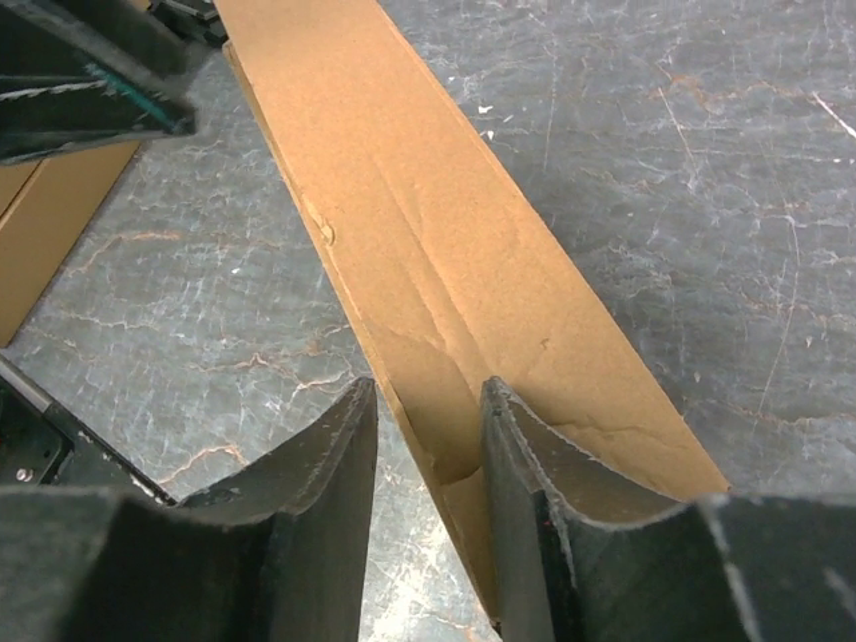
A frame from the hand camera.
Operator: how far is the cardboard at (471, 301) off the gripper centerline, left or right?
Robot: Right: 1.2 centimetres.
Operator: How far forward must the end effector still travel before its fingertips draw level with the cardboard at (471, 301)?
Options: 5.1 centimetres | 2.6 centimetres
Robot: 2.6 centimetres
